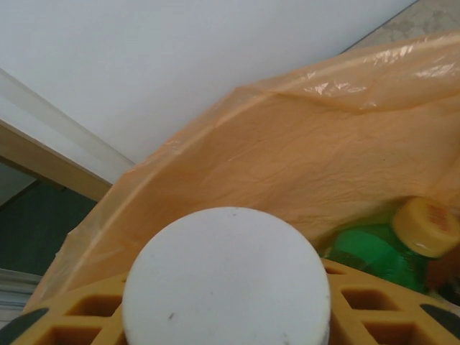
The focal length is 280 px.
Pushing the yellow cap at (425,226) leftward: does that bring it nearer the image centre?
yes
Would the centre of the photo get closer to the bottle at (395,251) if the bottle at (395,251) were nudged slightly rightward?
no
